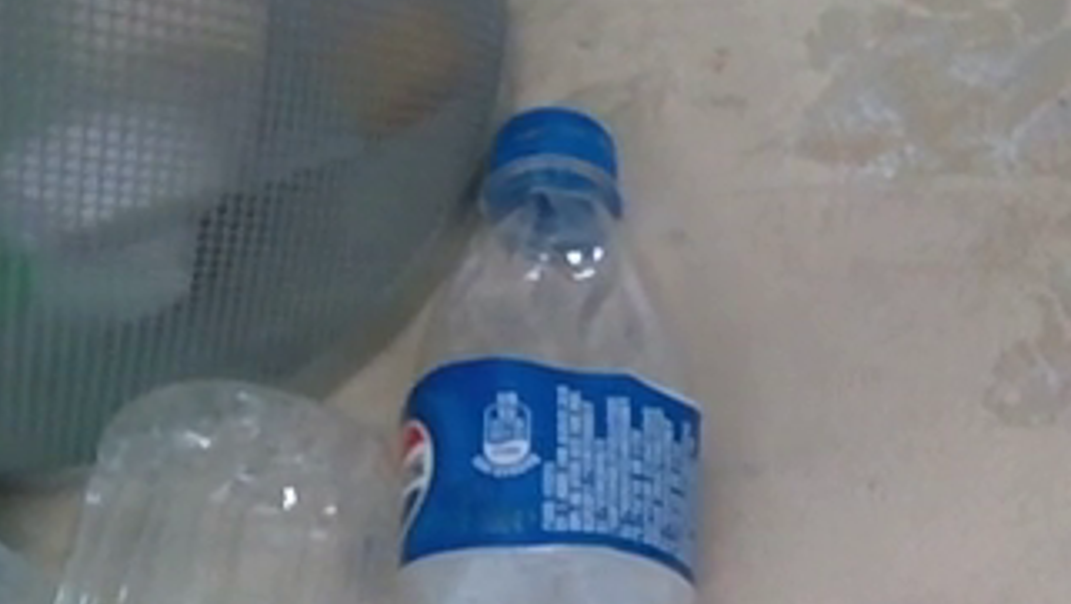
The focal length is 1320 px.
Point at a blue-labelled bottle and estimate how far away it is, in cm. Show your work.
Location: (548, 408)
Edges: (404, 451), (697, 459)
Size in the image = sqrt((697 - 404)**2 + (459 - 451)**2) = 293 px
Actual size ~ 6.0 cm
Distance = focal length * actual size / size in the image = 1320 * 6.0 / 293 = 27.0 cm
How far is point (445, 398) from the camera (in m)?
0.265
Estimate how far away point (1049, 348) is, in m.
0.307
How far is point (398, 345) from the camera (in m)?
0.316
